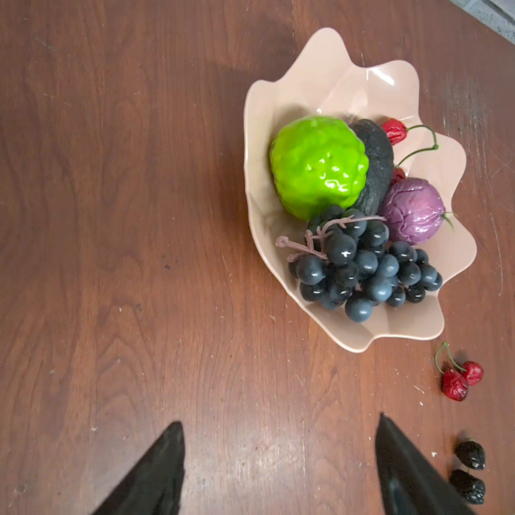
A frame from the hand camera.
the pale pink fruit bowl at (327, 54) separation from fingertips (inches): 11.1
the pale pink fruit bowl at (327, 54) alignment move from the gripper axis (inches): 1.7 to the right and 5.1 up
